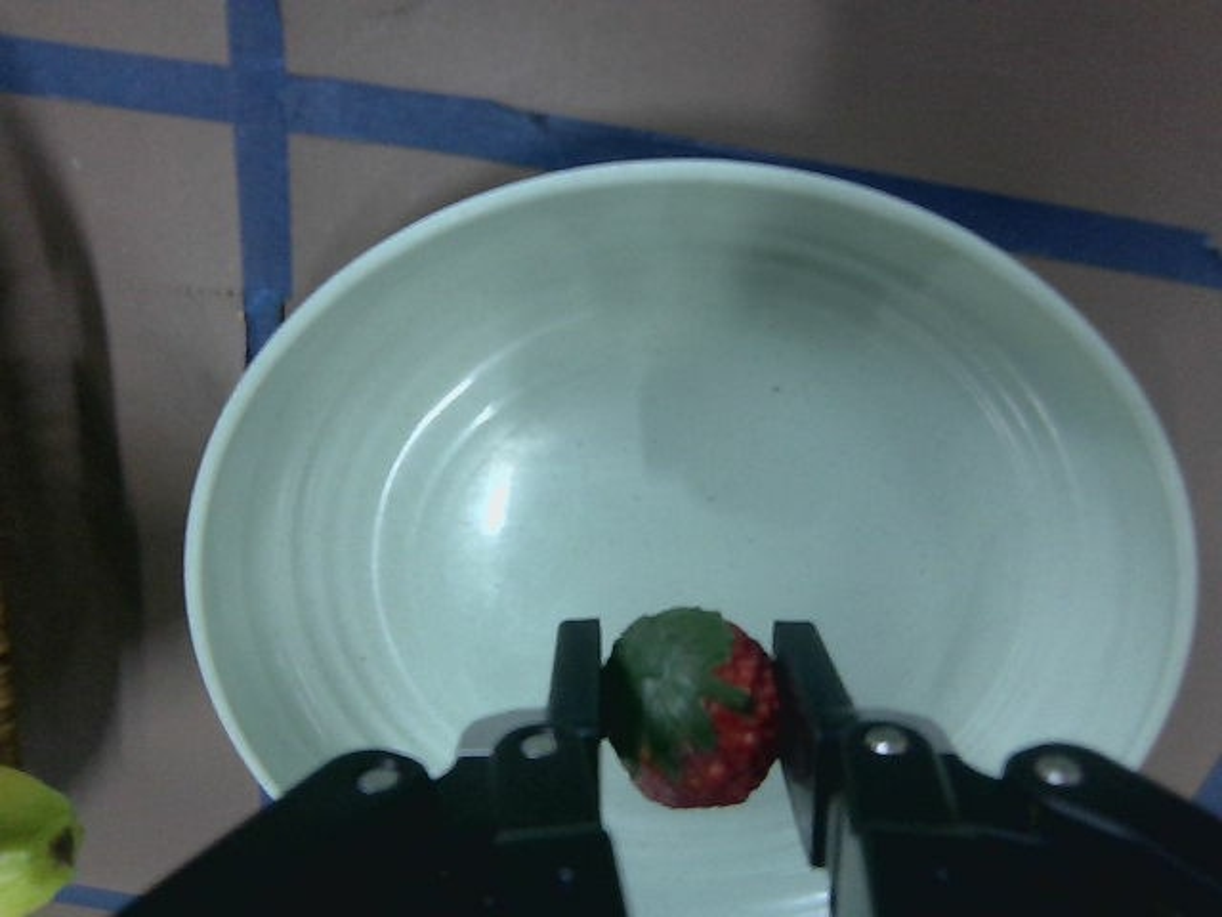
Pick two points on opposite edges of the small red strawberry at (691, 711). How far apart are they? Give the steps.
Real span ≈ 3.1 cm
Edge pixels: (691, 608), (691, 807)
Span in the image = 807 - 608 = 199 px
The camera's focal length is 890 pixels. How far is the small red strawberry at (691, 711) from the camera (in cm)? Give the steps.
Distance from the camera = focal length × real span / span in the image = 890 × 3.1 / 199 = 13.9 cm
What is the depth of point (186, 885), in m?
0.087
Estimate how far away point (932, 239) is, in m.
0.142
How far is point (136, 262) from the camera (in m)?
0.174
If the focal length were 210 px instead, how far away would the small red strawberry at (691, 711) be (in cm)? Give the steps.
Distance from the camera = focal length × real span / span in the image = 210 × 3.1 / 199 = 3.3 cm
